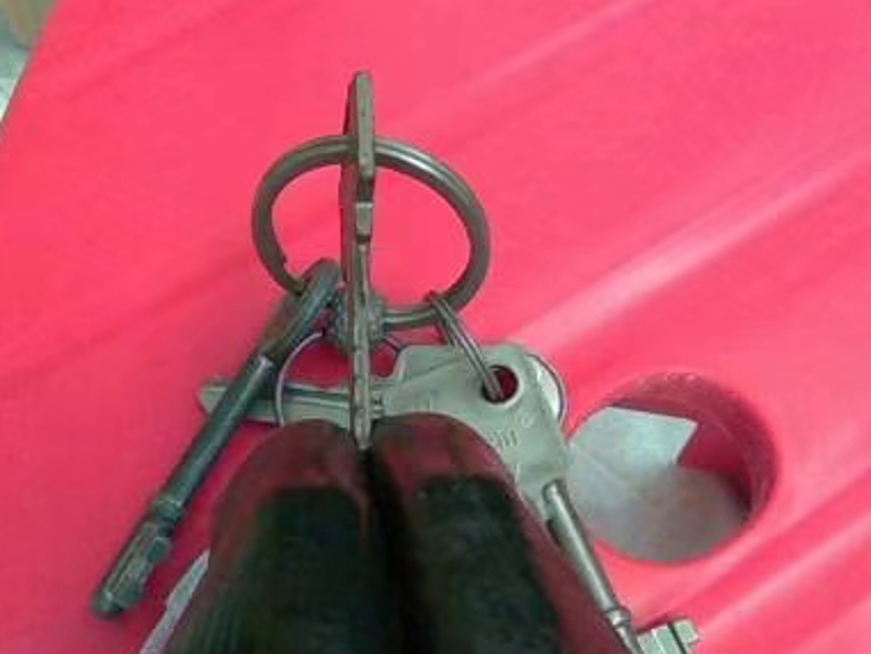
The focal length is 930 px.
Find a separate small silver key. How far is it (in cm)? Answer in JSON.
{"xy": [300, 314], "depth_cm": 14.0}
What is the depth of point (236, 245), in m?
0.16
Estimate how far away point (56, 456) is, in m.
0.14
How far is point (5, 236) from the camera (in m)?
0.16
